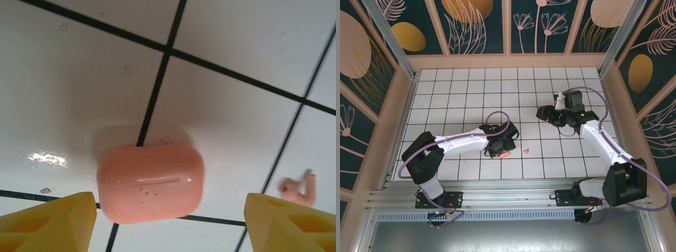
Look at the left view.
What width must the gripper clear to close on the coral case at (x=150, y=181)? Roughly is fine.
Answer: 6 cm
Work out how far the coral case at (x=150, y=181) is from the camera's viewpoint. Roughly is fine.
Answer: 11 cm
